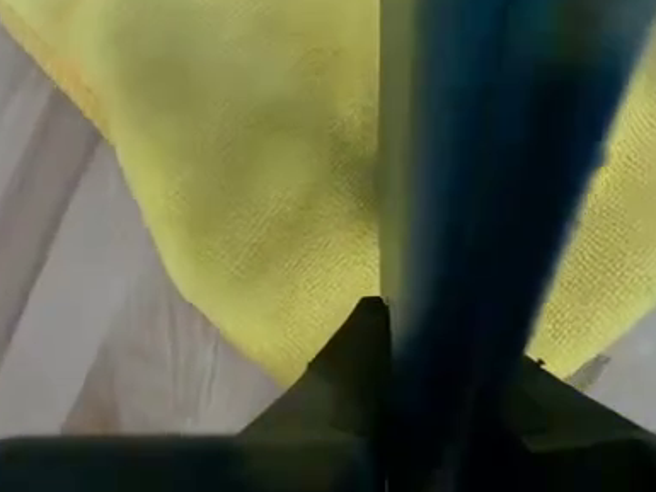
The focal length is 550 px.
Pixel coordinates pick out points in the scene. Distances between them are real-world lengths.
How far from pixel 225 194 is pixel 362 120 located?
0.045 m

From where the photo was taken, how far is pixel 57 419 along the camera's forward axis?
0.572 ft

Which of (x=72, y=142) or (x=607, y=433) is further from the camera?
(x=72, y=142)

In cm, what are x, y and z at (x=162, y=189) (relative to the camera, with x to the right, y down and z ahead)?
(-4.7, -1.6, 16.0)

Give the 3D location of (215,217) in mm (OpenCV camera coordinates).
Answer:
(-32, -8, 162)

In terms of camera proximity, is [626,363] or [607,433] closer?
[607,433]

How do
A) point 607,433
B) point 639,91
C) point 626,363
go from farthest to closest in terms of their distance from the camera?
point 626,363 > point 639,91 > point 607,433

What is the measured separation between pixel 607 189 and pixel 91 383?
6.54 inches

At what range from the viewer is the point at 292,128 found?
161mm

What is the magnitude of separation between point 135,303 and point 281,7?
3.80 inches

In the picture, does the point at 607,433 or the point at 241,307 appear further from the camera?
the point at 241,307

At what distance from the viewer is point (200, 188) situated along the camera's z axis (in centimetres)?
16.1

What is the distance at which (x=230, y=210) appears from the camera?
162 millimetres

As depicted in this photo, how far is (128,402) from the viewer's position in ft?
0.573

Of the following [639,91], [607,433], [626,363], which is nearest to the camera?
[607,433]

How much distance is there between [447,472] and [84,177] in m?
0.131

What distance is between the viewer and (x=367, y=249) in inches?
6.42

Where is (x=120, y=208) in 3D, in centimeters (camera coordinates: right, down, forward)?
(-6.0, -1.1, 16.2)

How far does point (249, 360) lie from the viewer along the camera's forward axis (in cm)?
17.1

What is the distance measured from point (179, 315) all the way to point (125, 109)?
0.062 m

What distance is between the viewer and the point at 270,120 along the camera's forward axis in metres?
0.160

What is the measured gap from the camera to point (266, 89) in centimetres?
15.9

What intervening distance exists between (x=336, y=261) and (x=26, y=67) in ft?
0.332
